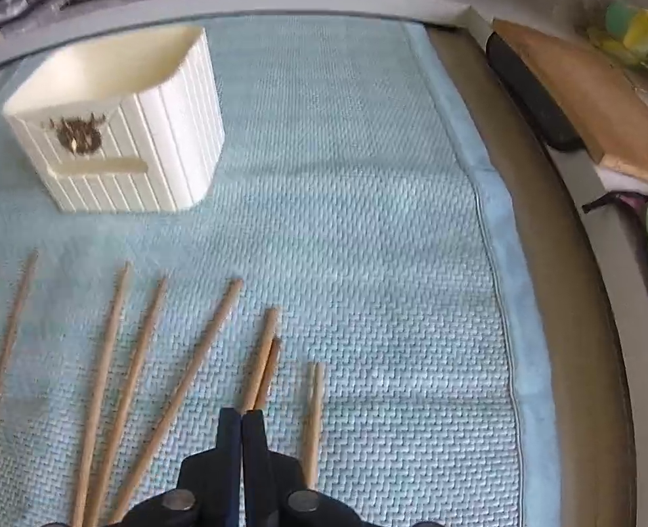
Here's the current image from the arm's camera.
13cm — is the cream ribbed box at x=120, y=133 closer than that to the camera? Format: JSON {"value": false}
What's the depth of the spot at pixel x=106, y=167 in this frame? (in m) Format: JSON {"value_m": 0.286}
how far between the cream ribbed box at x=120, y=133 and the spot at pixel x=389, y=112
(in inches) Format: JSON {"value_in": 11.7}
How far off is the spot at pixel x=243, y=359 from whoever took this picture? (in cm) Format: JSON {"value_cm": 26.4}
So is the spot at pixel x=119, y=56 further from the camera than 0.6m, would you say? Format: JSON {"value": false}
